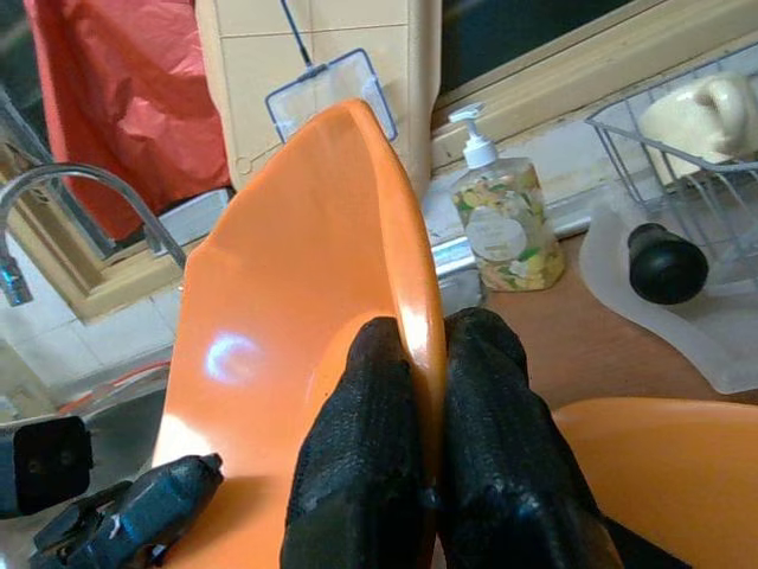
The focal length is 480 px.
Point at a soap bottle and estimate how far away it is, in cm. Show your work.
Position in the image: (499, 202)
Opposite edges: (468, 107), (528, 289)
Span in pixels = √((528 − 468)² + (289 − 107)²) = 192 px
Actual span ≈ 18.1 cm
Distance from the camera = focal length × actual span / span in pixels = 480 × 18.1 / 192 = 45.2 cm
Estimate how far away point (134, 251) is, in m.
0.820
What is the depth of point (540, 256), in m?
0.450
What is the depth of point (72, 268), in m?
0.813
